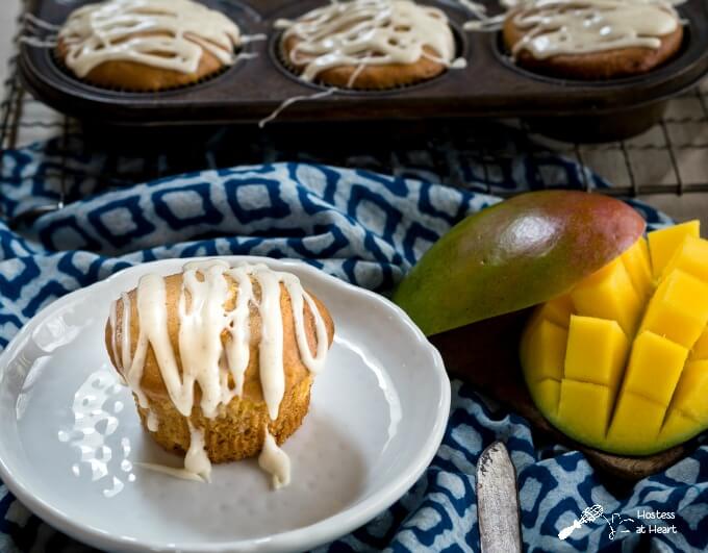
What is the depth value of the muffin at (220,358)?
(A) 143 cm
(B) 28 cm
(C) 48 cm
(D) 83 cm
(C) 48 cm
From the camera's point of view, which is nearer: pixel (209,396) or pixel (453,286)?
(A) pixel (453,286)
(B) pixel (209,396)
(B) pixel (209,396)
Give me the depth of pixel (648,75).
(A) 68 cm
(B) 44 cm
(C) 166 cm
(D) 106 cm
(A) 68 cm
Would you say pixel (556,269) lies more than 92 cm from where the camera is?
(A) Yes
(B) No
(B) No
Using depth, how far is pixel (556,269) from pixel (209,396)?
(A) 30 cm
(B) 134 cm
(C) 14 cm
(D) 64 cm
(C) 14 cm
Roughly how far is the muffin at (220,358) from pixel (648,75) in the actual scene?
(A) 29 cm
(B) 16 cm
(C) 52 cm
(A) 29 cm
